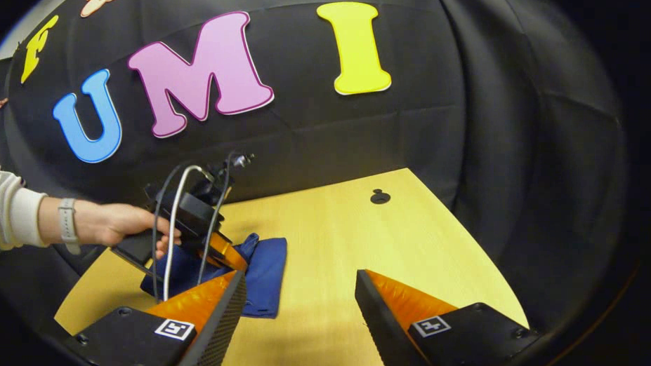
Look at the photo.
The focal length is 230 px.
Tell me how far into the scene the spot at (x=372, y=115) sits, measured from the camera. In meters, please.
0.585 m or so.

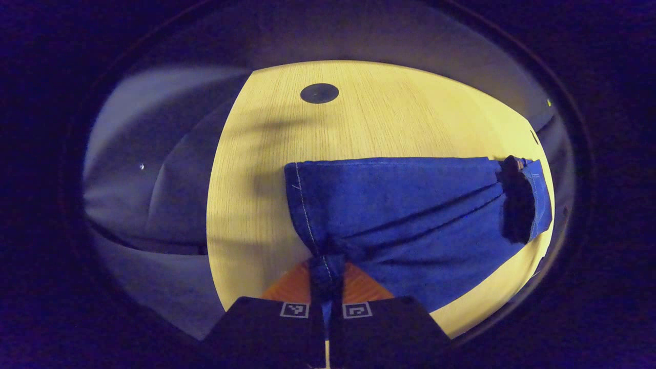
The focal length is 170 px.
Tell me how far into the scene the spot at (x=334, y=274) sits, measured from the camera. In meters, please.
0.117 m or so.

